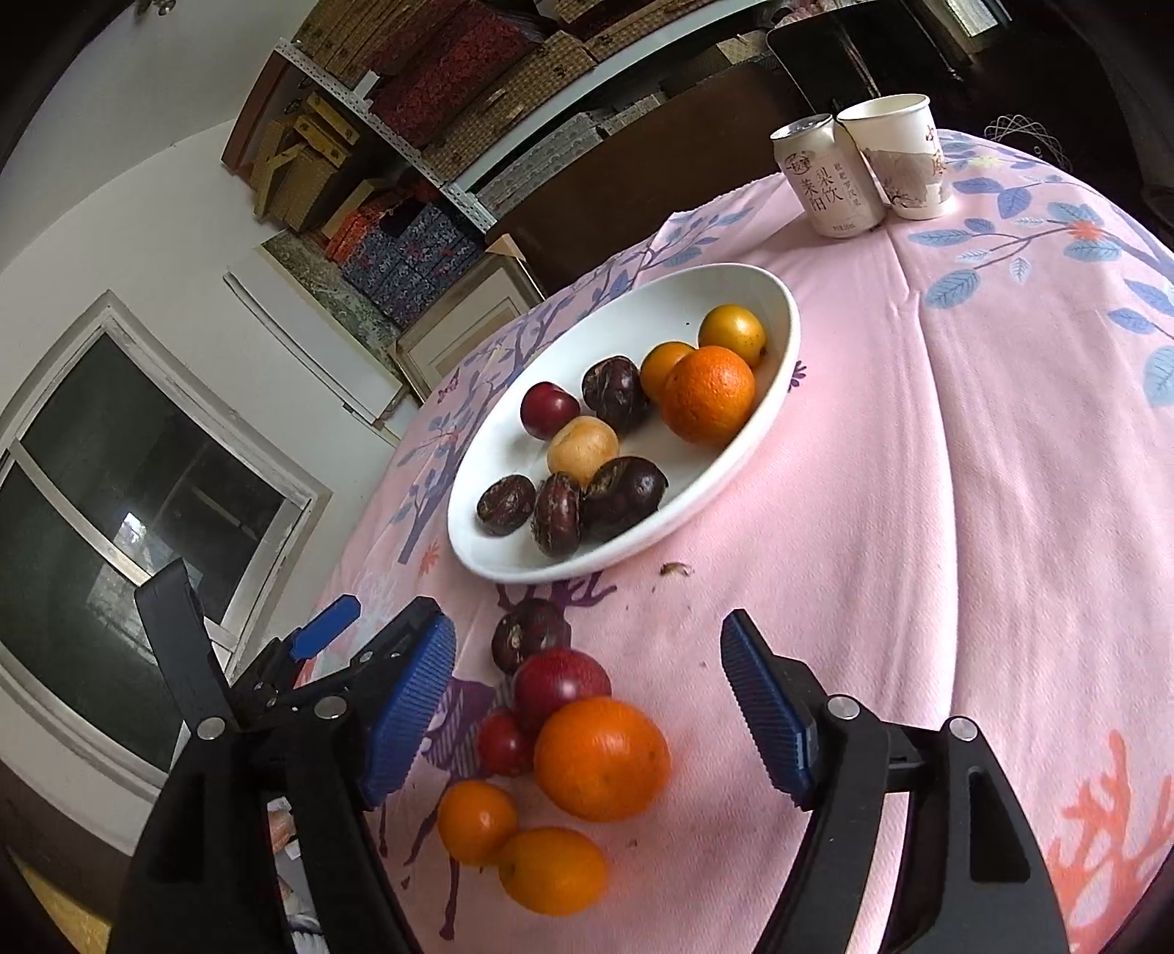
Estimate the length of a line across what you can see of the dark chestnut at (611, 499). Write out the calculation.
Actual size ≈ 4.3 cm
Endpoints: (581, 520), (658, 468)
Apparent size = √((658 - 581)² + (520 - 468)²) = 93 px
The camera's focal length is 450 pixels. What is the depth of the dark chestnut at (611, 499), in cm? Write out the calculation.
Depth = focal length · actual size / apparent size = 450 · 4.3 / 93 = 20.8 cm
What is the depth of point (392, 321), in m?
1.519
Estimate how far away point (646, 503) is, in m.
0.196
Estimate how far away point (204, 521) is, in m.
1.204
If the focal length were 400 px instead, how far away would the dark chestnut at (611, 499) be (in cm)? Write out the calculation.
Depth = focal length · actual size / apparent size = 400 · 4.3 / 93 = 18.5 cm
